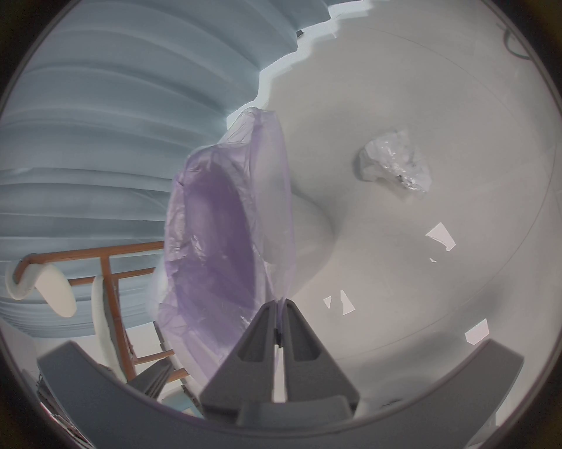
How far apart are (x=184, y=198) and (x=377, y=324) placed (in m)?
0.40

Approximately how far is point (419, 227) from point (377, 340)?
0.792 ft

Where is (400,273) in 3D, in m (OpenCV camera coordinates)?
(0.218, 0.089, 0.223)

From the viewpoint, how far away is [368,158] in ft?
0.68

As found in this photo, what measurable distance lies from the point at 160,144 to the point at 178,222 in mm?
414

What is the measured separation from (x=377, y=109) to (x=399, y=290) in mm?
360

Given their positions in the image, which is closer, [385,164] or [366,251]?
[385,164]

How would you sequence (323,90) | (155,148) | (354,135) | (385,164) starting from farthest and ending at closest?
(155,148)
(323,90)
(354,135)
(385,164)

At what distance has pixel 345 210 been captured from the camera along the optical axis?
0.935 ft

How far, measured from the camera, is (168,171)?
0.44 metres

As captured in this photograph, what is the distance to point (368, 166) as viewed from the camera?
0.21 metres

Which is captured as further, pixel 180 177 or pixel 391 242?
pixel 391 242

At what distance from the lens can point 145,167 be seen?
376mm

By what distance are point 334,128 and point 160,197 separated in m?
0.71

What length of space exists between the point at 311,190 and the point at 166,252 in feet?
0.98

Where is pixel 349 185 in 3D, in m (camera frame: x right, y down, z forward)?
(0.137, -0.077, 0.279)

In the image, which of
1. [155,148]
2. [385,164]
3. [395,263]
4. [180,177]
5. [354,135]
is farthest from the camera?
[155,148]

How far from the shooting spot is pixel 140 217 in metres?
0.51

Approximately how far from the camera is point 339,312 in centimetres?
28.8

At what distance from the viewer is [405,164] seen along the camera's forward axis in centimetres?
17.9

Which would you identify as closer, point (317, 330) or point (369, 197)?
point (369, 197)

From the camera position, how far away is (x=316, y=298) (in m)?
0.32

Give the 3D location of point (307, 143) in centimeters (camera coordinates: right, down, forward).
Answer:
(6.4, -19.3, 33.1)
